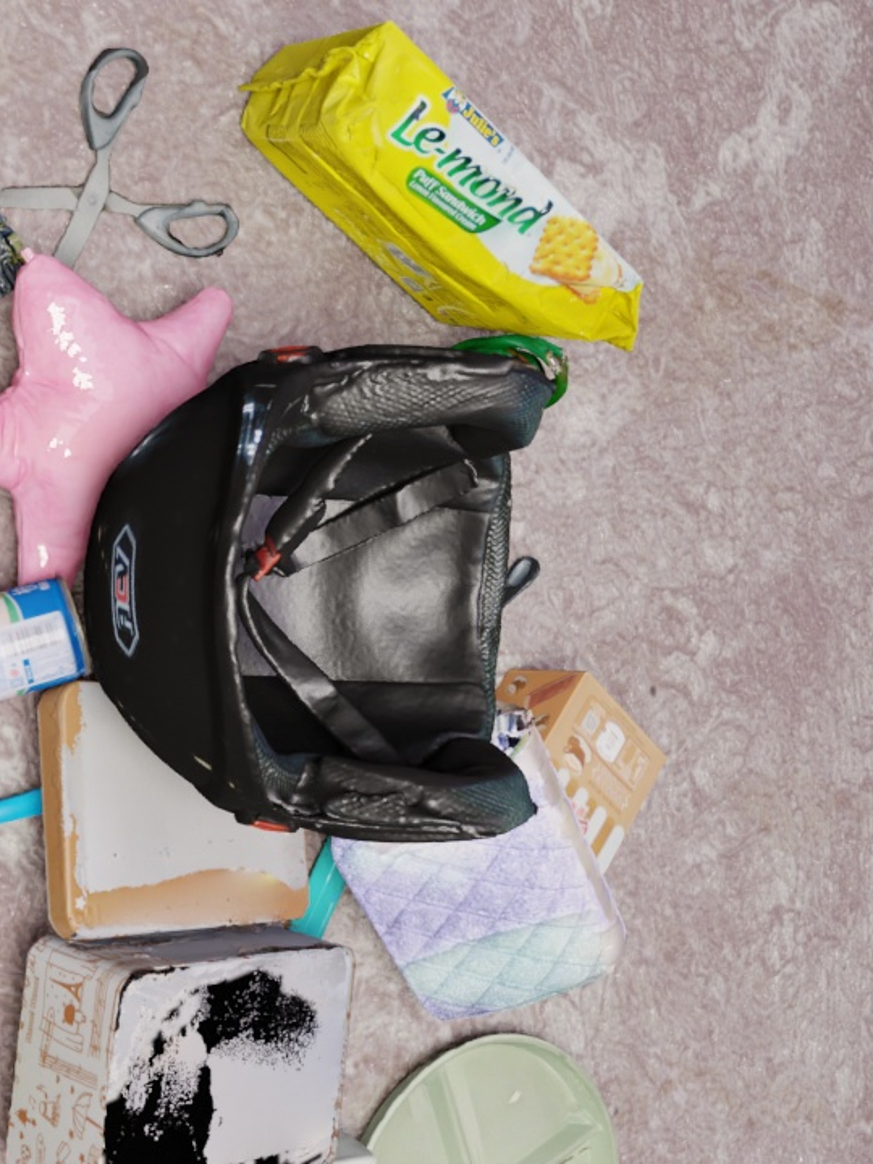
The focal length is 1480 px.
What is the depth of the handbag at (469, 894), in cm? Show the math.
Edges: (498, 712), (618, 953)
Real size ≈ 15.9 cm
Size in the image = √((618 − 498)² + (953 − 712)²) = 269 px
Depth = focal length × real size ÷ size in the image = 1480 × 15.9 ÷ 269 = 87.5 cm
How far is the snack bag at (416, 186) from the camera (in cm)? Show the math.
Edges: (314, 40), (625, 349)
Real size ≈ 25.5 cm
Size in the image = √((625 − 314)² + (349 − 40)²) = 438 px
Depth = focal length × real size ÷ size in the image = 1480 × 25.5 ÷ 438 = 86.2 cm
